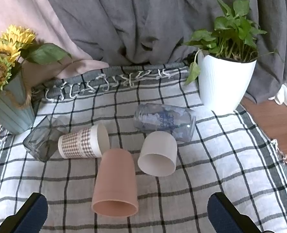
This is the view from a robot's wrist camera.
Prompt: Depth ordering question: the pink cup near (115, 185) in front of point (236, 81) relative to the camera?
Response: Yep.

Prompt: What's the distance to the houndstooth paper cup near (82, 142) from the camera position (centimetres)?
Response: 36.0 cm.

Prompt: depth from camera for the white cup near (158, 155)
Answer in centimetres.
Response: 33.1 cm.

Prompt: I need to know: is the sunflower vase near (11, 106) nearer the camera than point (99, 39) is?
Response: Yep.

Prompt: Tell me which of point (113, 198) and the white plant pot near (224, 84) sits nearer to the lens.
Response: Point (113, 198).

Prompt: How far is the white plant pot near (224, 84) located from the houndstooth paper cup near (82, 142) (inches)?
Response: 12.6 in.

